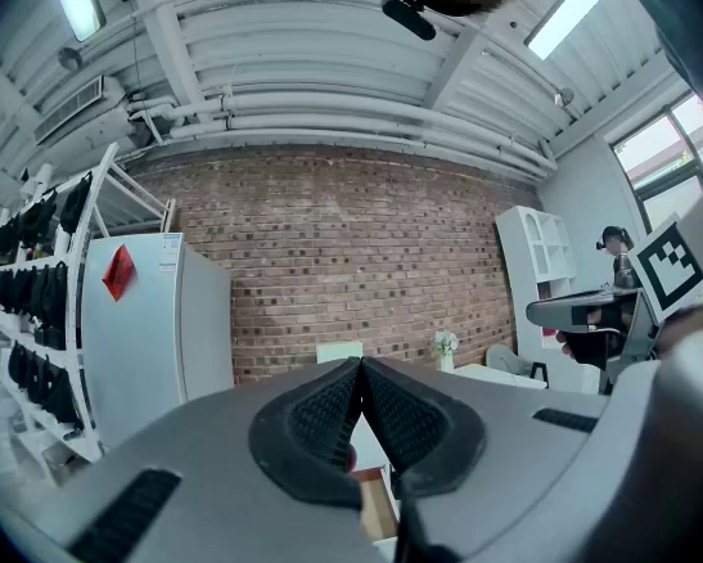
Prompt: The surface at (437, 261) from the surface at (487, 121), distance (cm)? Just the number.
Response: 161.1

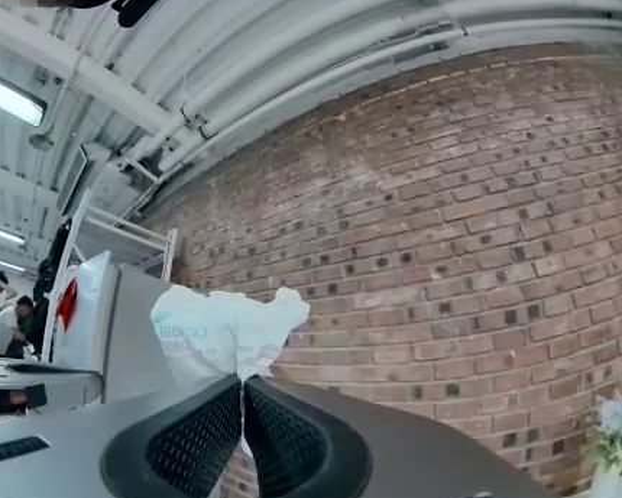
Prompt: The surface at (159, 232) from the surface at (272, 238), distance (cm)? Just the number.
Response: 112.5

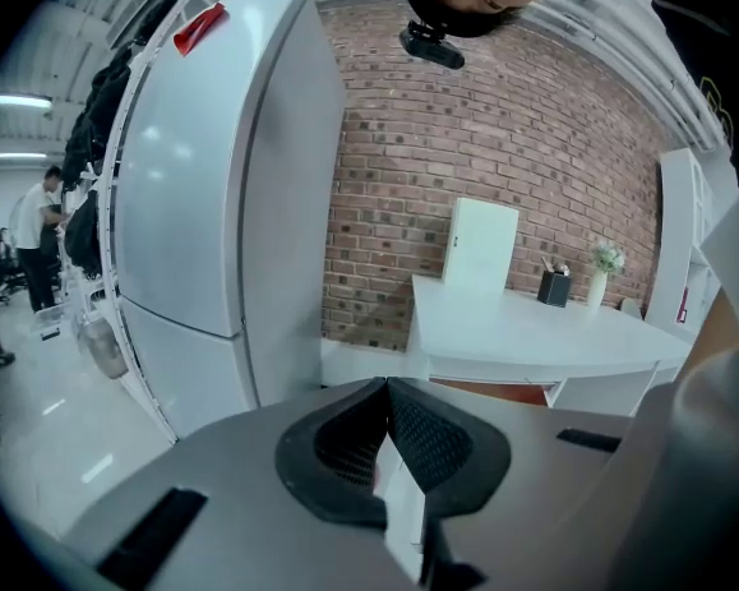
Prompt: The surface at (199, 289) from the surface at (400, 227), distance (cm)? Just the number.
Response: 70.9

